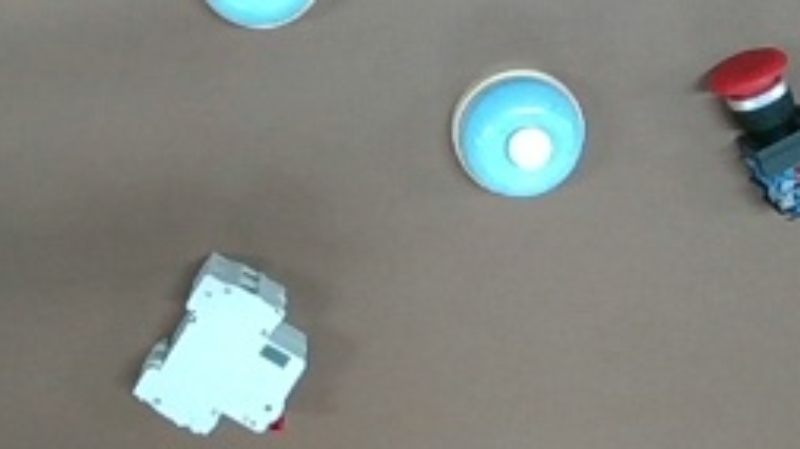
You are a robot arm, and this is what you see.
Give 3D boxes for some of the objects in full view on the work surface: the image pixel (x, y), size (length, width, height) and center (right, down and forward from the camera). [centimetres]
small blue bowl: [520, 134], [6.0, 5.5, 3.6], [5.6, -4.6, 59.8] cm

